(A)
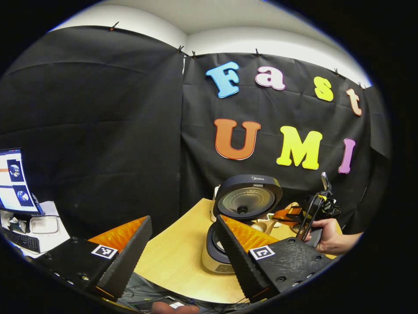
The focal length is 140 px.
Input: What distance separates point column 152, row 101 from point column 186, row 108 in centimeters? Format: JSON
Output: {"value_cm": 29.1}
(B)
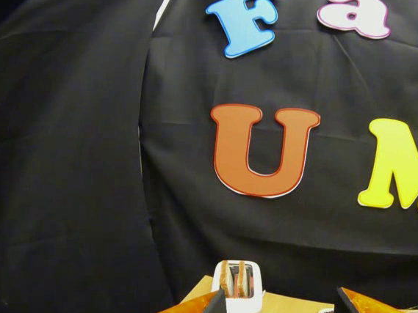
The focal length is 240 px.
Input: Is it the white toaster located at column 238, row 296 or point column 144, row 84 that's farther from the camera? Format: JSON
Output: {"value": "point column 144, row 84"}
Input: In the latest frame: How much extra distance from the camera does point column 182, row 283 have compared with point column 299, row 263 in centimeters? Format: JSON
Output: {"value_cm": 24.6}
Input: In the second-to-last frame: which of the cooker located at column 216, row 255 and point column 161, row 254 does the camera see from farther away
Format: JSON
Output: {"value": "point column 161, row 254"}
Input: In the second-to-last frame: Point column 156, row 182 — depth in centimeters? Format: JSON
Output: {"value_cm": 88.9}
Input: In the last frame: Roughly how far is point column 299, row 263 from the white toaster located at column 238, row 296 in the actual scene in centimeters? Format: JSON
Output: {"value_cm": 28.7}
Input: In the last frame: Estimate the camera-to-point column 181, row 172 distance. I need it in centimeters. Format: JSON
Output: {"value_cm": 78.3}
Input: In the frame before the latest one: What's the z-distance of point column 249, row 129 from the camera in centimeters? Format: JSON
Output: {"value_cm": 90.2}
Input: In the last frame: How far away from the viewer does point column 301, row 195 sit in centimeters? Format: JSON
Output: {"value_cm": 61.9}
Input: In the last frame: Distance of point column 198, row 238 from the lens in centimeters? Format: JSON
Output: {"value_cm": 78.2}
